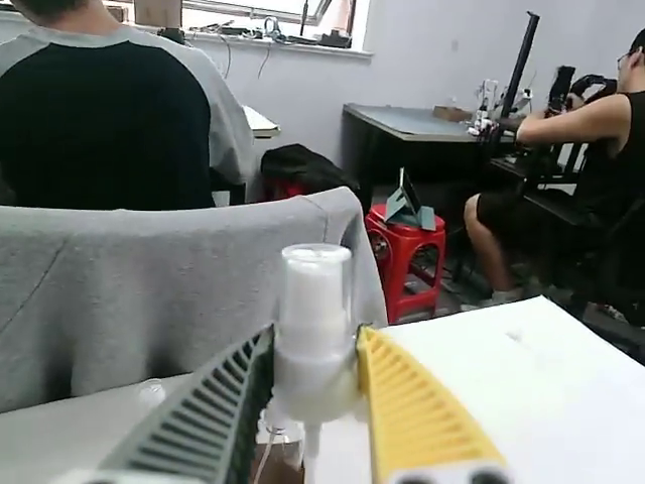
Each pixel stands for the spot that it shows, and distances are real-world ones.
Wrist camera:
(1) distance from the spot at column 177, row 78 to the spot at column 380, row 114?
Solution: About 1.68 m apart.
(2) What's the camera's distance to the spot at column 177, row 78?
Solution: The depth is 0.65 m.
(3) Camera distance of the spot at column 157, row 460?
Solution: About 0.08 m from the camera.
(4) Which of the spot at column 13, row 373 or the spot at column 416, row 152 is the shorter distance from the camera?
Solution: It's the spot at column 13, row 373.
